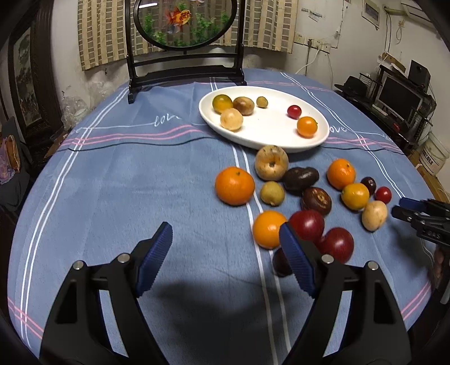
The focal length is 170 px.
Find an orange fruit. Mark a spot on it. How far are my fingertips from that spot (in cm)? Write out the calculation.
Where the fingertips would meet: pixel (224, 222), depth ≈ 13.1 cm
Orange fruit: pixel (267, 229), depth ≈ 14.4 cm
Ahead = object depth − fingertip depth = 14.4 − 13.1 = 1.3 cm
Right of the fingertips ≈ 3.8 cm
Down from the fingertips ≈ 1.0 cm
Total distance = √(ahead² + right² + down²) = √(1.3² + 3.8² + 1.0²) = 4.1 cm
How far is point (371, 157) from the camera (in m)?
0.271
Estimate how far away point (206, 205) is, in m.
0.192
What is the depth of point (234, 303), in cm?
12.1
